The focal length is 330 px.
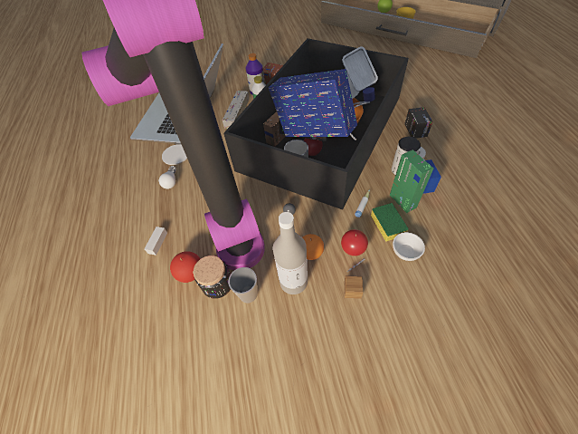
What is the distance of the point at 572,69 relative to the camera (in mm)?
1358

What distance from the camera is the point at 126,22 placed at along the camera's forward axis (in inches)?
17.28

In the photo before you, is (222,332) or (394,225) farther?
(394,225)

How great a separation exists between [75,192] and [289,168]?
2.472ft

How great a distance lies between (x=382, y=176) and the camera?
109.3 cm

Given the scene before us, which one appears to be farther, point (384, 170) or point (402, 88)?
point (402, 88)

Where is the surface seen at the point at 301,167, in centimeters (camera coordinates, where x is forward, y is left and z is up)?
(95.9, -3.8, 14.4)

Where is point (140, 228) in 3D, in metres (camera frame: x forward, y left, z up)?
(1.033, 0.462, -0.037)

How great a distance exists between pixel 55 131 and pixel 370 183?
1.256 m

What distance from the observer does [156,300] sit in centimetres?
89.3

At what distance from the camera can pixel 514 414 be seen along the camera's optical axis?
27.40 inches

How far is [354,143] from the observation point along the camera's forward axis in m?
1.185

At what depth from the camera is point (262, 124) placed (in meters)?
1.196

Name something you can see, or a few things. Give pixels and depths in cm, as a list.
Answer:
- jar (212,276): 81.7 cm
- cup (243,284): 88.3 cm
- bowl (408,246): 93.3 cm
- block (353,287): 83.3 cm

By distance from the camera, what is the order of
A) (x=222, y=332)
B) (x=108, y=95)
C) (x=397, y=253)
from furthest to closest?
(x=397, y=253), (x=222, y=332), (x=108, y=95)

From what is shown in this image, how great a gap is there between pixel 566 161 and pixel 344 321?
922 mm

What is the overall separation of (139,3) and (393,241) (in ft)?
2.615

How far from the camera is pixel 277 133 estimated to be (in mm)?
1172
